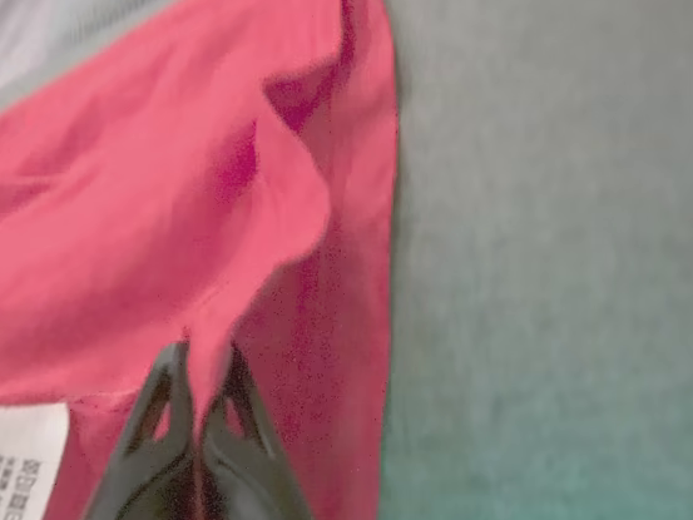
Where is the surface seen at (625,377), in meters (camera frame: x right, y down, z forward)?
(0.044, 0.020, 0.112)

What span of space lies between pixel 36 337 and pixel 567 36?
0.474 ft

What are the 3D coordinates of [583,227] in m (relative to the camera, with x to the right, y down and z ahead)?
(0.043, -0.006, 0.132)

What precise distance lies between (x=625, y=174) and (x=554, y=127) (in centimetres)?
2.0

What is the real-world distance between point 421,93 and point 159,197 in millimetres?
73

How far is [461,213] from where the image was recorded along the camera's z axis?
0.14m

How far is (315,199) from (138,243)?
0.144ft

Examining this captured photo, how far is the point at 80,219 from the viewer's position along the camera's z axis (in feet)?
0.52

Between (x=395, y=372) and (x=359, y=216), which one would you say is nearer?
(x=395, y=372)

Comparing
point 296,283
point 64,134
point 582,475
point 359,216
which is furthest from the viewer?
point 64,134

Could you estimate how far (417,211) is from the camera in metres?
0.15

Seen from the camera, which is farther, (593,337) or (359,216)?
(359,216)

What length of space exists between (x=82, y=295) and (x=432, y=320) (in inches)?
3.08

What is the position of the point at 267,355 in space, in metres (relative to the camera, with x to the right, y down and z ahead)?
(-0.015, 0.018, 0.115)

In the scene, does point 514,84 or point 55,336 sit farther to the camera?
point 514,84

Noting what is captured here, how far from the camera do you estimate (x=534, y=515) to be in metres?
0.10

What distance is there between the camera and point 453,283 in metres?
0.13

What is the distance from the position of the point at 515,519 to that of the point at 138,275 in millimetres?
92

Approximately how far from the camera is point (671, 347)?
0.371ft

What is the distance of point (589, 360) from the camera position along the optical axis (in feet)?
0.38

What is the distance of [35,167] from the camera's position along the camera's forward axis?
0.20 m

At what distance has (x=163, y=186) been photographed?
15.6cm

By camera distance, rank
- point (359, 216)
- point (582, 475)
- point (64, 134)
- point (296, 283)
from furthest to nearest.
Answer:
point (64, 134), point (359, 216), point (296, 283), point (582, 475)
